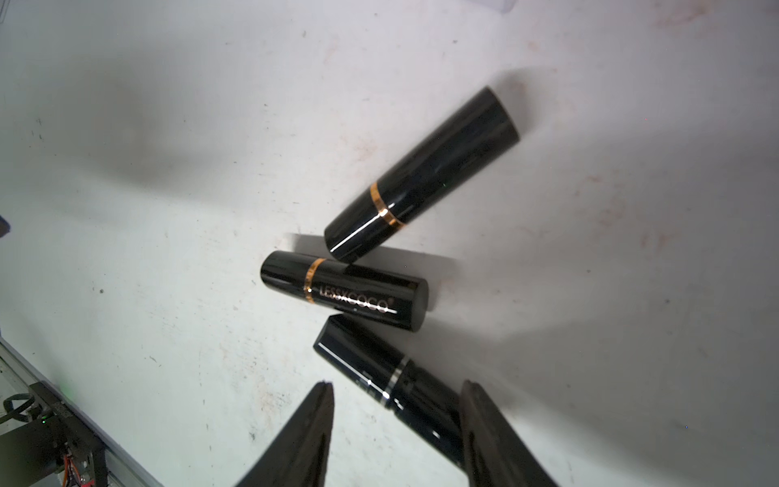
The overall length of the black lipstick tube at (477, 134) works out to 78 mm.
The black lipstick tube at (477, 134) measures 18 mm across.
